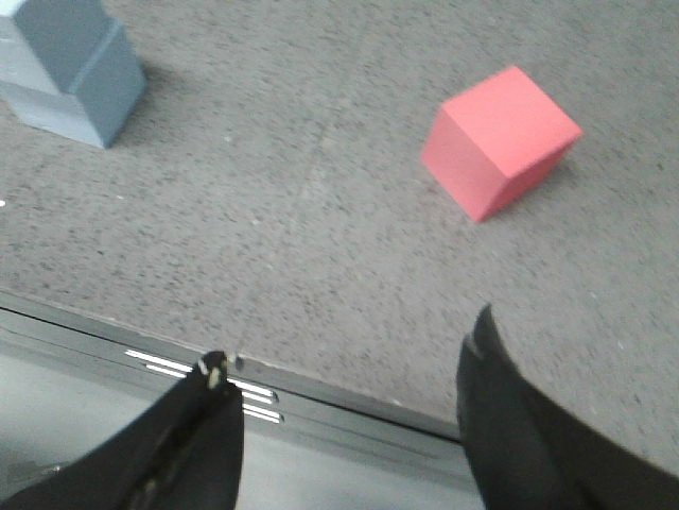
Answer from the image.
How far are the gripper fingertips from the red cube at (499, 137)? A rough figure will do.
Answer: 23 cm
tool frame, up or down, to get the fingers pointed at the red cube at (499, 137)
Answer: up
